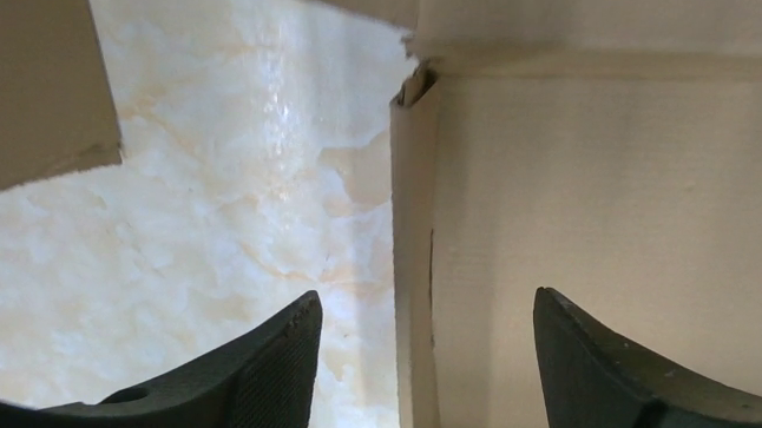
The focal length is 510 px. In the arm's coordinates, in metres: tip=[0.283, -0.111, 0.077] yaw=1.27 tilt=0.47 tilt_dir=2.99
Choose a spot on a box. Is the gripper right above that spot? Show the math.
Box: pixel (656, 116)
Spot straight below the gripper: (443, 221)
Error right in the image ≈ 0.076 m
Error up in the image ≈ 0.045 m
Image right, in the arm's axes = (cos(yaw), sin(yaw)) = (cos(1.27), sin(1.27)) = (0.296, 0.955)
Image up, in the arm's axes = (-sin(yaw), cos(yaw)) = (-0.955, 0.296)
Move = error right × image right + error up × image up = 0.076 × (0.296, 0.955) + 0.045 × (-0.955, 0.296) = (-0.020, 0.086) m
Target = tip + move = (0.283, -0.111) + (-0.020, 0.086) = (0.263, -0.025) m
Distance to move = √((-0.020)² + 0.086²) = 0.088 m
Lined up (within 0.02 m)? 0.088 ≥ 0.02, so no
